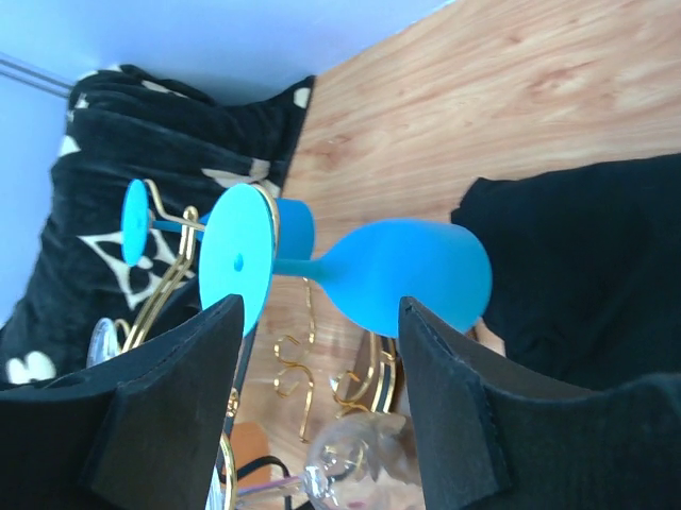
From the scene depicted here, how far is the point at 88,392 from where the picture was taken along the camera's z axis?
0.065 meters

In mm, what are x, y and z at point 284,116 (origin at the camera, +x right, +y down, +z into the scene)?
(-90, -232, 705)

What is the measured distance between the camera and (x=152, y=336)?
61.9 cm

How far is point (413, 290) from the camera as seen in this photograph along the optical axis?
0.239 metres

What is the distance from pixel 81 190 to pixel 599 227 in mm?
641

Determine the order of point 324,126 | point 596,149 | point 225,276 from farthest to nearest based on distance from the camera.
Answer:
1. point 324,126
2. point 596,149
3. point 225,276

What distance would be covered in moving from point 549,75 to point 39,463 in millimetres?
462

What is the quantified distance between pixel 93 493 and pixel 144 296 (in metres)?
0.599

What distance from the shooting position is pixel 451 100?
1.560ft

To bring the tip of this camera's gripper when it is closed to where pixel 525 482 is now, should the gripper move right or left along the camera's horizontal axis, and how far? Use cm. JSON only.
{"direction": "right", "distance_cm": 3.3}

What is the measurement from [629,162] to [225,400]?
0.319 m

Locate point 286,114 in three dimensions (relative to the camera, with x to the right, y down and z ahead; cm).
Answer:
(-8.6, -23.6, 70.6)

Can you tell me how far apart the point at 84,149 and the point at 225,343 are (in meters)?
0.614

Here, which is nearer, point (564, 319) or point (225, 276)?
point (225, 276)

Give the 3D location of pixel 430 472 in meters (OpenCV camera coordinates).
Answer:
(0.023, 0.054, 0.101)

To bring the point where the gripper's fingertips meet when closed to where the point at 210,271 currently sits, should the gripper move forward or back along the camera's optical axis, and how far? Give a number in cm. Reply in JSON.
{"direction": "forward", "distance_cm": 6.5}

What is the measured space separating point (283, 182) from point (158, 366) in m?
0.633

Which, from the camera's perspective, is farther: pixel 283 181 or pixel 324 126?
pixel 283 181

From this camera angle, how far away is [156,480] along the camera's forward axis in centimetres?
7.9

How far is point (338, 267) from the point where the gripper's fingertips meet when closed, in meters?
0.089

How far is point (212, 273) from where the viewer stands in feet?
0.696

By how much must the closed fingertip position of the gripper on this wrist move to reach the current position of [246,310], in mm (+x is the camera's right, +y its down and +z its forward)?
(-34, 6, 34)

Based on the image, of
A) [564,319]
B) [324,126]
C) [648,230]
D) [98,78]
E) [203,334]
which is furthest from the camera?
[98,78]

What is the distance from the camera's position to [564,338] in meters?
0.320

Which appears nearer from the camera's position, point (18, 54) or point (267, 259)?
point (267, 259)

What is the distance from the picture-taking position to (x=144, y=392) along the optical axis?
2.88 inches

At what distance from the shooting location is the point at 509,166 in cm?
40.7
